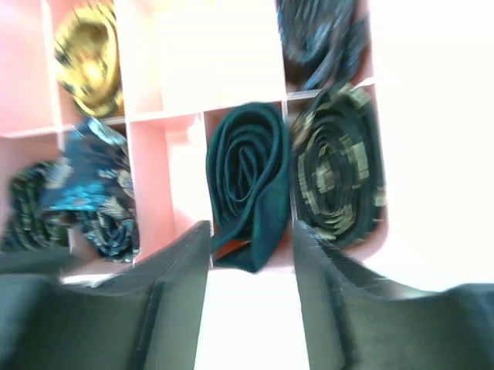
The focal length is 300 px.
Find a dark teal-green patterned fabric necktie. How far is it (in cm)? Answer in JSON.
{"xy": [248, 161], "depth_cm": 22.3}
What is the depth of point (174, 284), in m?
0.102
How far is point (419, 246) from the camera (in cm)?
26.4
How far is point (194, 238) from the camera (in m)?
0.136
